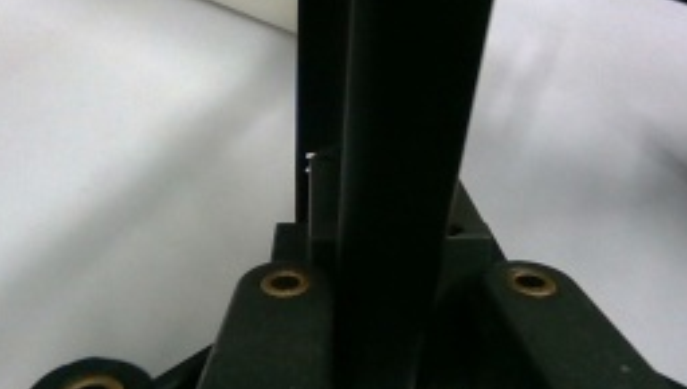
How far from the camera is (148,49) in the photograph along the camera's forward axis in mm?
313

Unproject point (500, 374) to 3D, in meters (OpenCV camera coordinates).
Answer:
(0.019, 0.022, 0.072)

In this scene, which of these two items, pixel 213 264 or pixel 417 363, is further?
pixel 213 264

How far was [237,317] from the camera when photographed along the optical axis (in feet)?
0.225

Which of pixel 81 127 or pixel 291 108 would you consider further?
pixel 291 108

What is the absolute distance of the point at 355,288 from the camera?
2.84 inches

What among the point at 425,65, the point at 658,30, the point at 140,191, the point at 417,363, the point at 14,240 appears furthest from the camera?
the point at 658,30

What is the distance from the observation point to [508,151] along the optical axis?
0.304 meters

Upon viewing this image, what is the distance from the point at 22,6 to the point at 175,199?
0.568 ft

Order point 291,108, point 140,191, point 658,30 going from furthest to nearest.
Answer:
point 658,30 > point 291,108 > point 140,191

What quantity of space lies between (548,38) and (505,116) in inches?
3.92

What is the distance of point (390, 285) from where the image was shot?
0.071m

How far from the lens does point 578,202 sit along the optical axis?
28.8 centimetres

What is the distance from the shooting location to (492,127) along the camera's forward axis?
0.316 m

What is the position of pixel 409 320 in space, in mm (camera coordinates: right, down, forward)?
(8, 16, 74)

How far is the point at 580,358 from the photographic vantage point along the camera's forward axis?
0.063 m

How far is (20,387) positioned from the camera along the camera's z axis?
18.6cm

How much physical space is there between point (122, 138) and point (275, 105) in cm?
7.8

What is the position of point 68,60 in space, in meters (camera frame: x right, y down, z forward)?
(-0.144, -0.070, 0.297)

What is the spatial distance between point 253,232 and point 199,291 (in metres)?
0.035

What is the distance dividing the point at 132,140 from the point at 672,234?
0.847ft

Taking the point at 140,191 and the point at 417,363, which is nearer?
the point at 417,363
